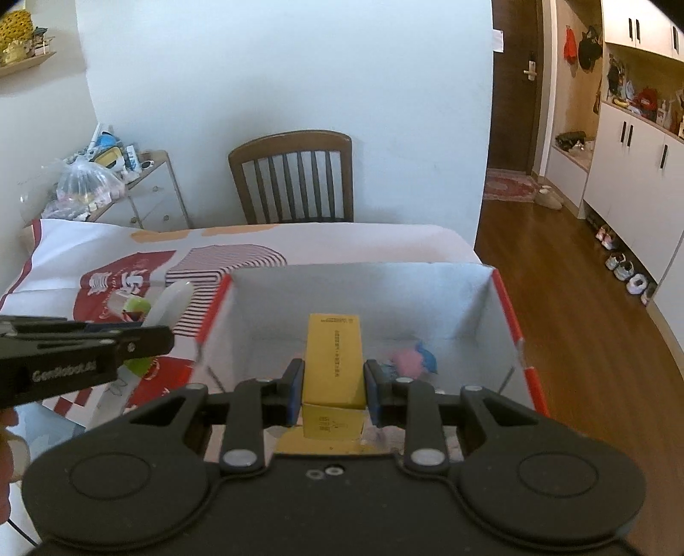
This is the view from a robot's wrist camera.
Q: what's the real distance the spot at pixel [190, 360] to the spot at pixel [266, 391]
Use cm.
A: roughly 32.1 cm
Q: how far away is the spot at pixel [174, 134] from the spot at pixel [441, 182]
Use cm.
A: roughly 109.2 cm
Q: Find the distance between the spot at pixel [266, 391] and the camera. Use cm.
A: roughly 9.5 cm
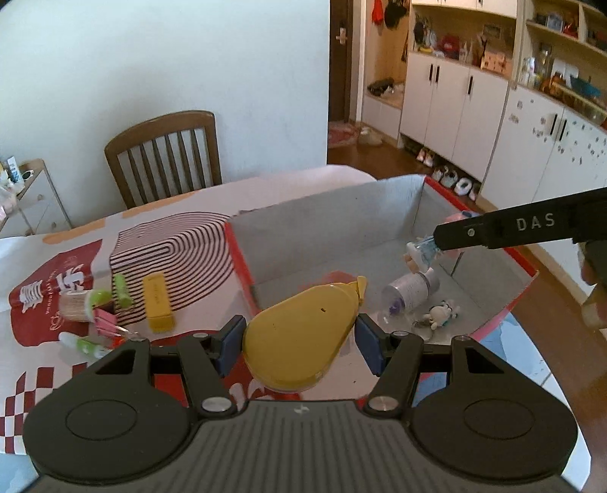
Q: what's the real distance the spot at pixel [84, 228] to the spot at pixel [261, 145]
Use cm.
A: roughly 88.3 cm
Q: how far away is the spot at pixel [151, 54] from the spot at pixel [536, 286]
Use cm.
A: roughly 222.6 cm
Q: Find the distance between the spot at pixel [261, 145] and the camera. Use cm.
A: roughly 118.5 cm
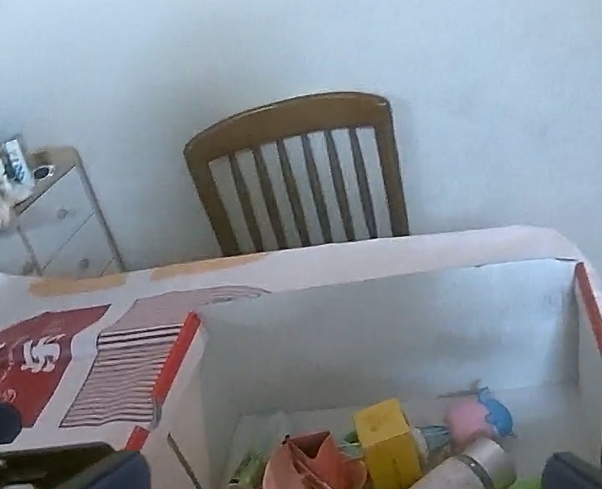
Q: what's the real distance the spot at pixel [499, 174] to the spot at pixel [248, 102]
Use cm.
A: roughly 57.4 cm
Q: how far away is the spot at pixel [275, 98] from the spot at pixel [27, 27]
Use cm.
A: roughly 64.4 cm
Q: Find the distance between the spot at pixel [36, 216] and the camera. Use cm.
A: roughly 123.9 cm
